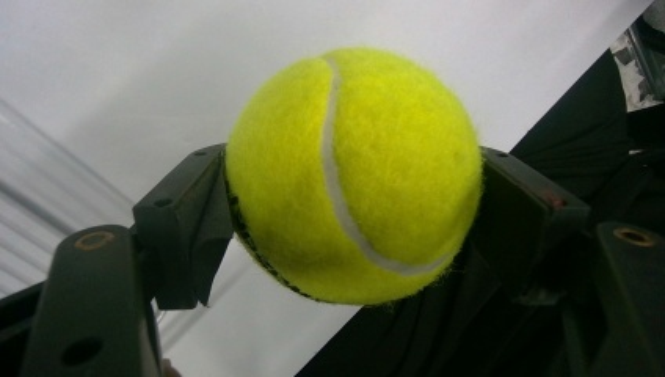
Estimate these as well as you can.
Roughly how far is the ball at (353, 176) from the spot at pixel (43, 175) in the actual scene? 0.189 m
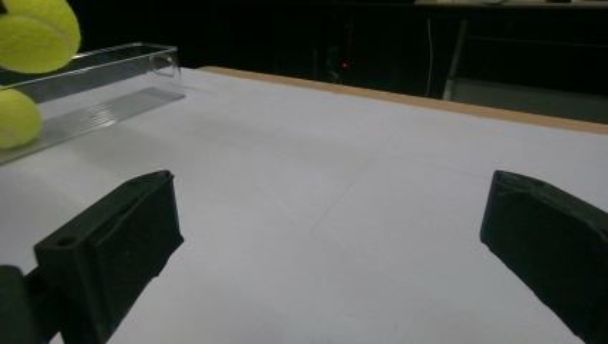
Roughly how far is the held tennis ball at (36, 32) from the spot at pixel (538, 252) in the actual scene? 0.292 m
